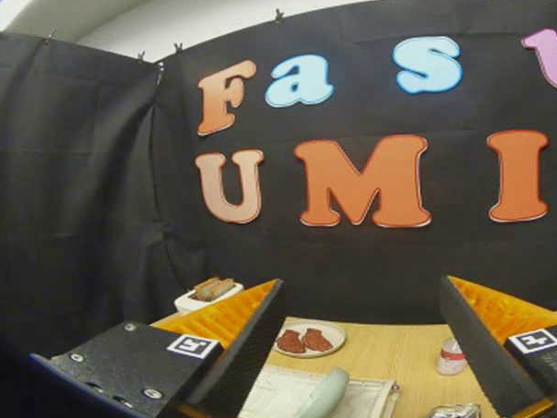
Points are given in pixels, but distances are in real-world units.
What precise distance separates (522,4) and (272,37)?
2.508ft

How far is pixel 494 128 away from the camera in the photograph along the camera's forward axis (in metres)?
0.533

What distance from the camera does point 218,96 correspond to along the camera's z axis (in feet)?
3.020

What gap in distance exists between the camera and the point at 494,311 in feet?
0.292

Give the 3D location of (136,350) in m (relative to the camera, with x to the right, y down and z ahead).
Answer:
(-0.047, 0.050, 0.077)

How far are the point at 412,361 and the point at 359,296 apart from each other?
0.243 metres

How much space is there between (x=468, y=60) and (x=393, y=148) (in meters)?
0.326

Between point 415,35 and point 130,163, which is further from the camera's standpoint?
point 130,163

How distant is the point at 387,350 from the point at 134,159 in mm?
1107

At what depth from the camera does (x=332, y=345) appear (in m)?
0.684

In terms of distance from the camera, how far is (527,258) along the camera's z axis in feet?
1.721

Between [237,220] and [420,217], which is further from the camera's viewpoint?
[237,220]

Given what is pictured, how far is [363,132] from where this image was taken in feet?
2.264

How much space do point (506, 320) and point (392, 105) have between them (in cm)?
68.5

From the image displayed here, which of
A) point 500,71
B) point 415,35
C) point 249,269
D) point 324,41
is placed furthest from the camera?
point 249,269

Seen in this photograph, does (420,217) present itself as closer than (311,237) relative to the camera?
Yes

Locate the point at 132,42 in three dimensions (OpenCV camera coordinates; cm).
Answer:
(-91.7, -101.2, 133.7)

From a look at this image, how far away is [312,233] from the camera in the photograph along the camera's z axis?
79.2cm

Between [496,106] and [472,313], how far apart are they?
0.680m

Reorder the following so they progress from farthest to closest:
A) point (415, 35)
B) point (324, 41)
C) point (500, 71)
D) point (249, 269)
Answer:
point (249, 269)
point (324, 41)
point (415, 35)
point (500, 71)

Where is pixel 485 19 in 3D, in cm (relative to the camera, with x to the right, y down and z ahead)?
(49.9, -55.8, 48.8)

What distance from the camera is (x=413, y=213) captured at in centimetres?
65.2

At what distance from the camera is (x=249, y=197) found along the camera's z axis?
2.892ft
